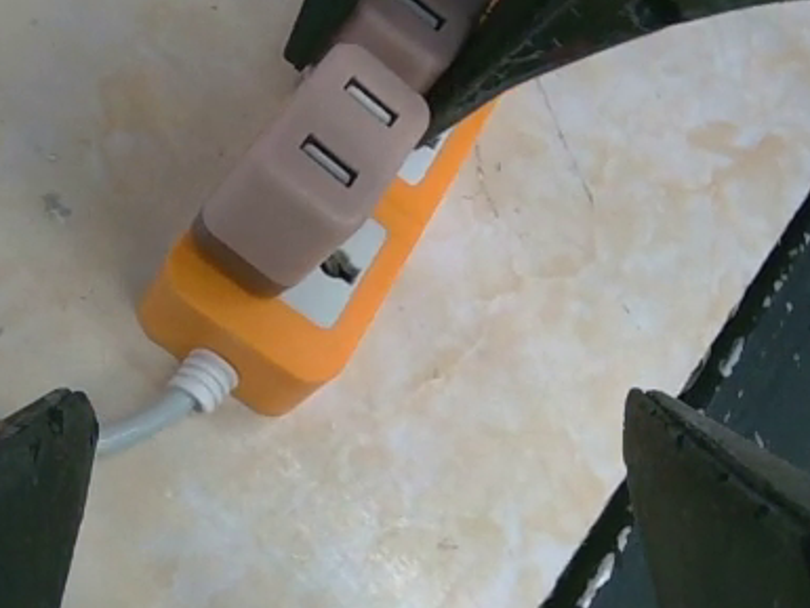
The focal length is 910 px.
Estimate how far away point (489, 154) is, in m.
0.294
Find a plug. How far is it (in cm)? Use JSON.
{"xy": [287, 207], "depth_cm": 17.9}
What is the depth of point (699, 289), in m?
0.312
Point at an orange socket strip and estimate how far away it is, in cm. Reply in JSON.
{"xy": [287, 354], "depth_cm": 21.0}
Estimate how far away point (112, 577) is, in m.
0.206
